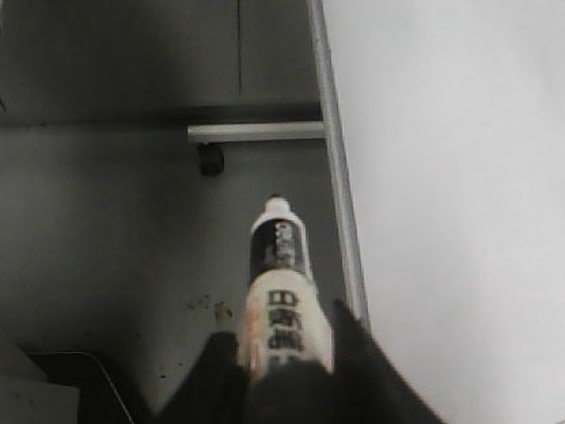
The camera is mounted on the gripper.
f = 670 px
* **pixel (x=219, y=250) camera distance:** 1203 mm
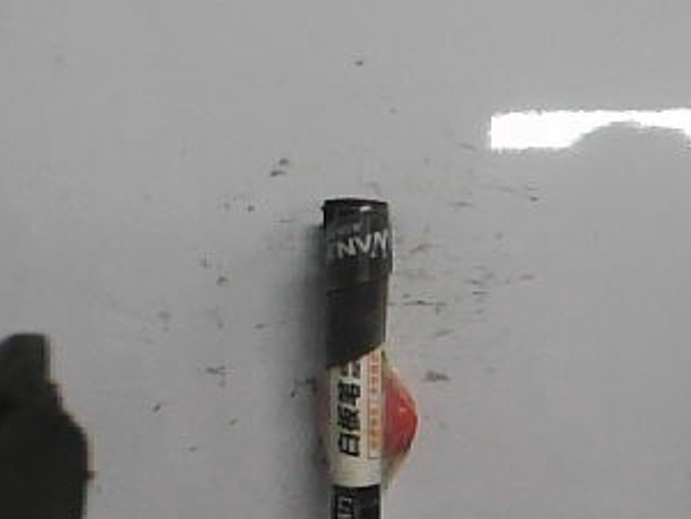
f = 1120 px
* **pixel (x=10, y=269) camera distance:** 358 mm
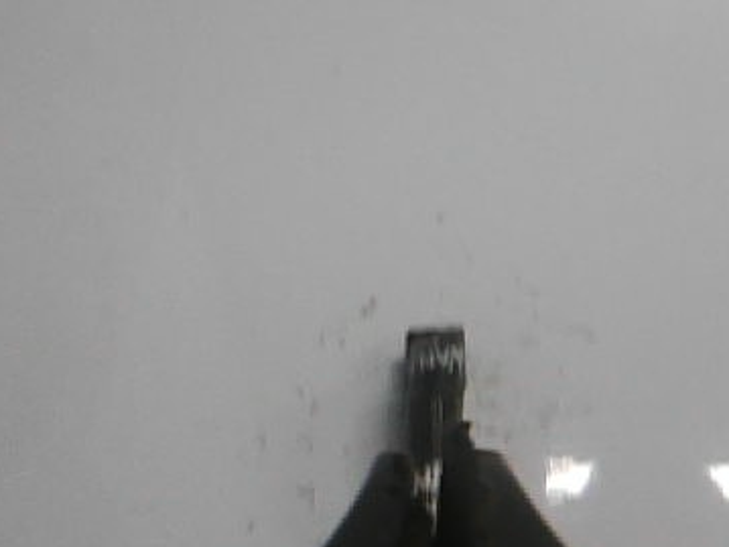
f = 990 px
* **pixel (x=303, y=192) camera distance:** 372 mm
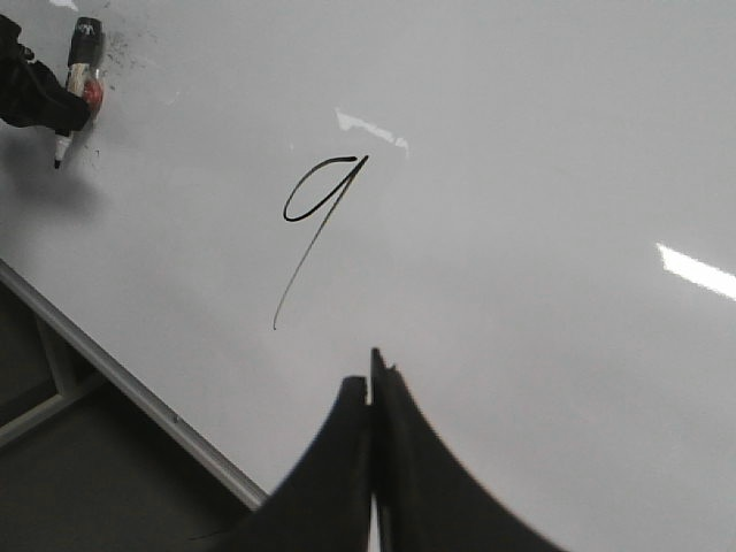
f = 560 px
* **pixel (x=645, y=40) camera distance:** 321 mm
